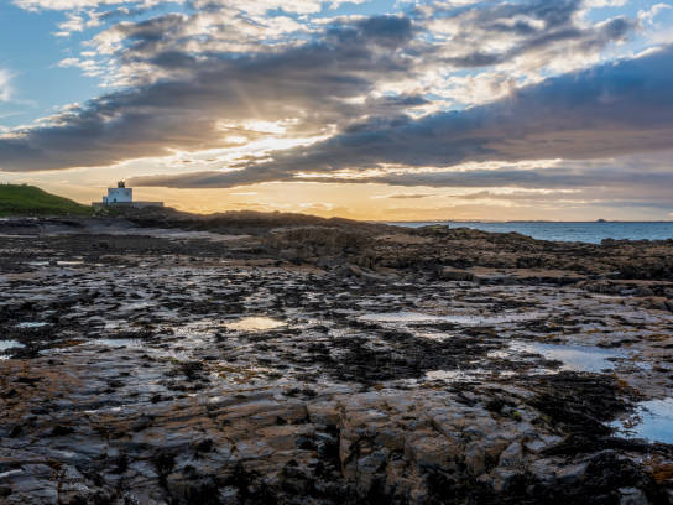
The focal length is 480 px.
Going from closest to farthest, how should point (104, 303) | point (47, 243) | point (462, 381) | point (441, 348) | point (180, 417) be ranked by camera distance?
point (180, 417) < point (462, 381) < point (441, 348) < point (104, 303) < point (47, 243)

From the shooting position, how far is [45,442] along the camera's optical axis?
4.44m

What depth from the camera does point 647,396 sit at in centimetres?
637

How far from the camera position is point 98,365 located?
6725mm

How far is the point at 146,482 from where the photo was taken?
4.08m

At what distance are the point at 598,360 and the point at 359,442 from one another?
5383 mm

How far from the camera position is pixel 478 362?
793 centimetres

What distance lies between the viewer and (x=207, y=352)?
8.15 metres

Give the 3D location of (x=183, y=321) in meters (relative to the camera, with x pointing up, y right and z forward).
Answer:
(-1.52, -3.39, 10.53)

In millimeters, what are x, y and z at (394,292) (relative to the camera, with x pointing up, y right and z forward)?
(-1285, 1832, 15257)

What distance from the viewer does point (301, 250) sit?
26.0 m

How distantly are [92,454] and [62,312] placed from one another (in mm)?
7919

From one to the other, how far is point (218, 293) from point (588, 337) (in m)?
9.69

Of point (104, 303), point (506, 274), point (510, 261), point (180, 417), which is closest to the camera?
point (180, 417)

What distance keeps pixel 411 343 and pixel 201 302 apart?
20.7 ft

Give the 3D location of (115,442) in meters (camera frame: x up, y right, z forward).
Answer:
(-1.83, -2.12, 4.56)

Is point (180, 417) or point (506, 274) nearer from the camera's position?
point (180, 417)

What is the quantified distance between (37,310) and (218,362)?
6476 millimetres

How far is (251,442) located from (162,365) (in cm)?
305

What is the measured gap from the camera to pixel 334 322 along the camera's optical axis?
35.6 ft

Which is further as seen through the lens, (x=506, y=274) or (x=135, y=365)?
(x=506, y=274)

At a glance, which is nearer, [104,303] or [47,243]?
[104,303]

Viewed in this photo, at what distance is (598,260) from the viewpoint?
24775mm
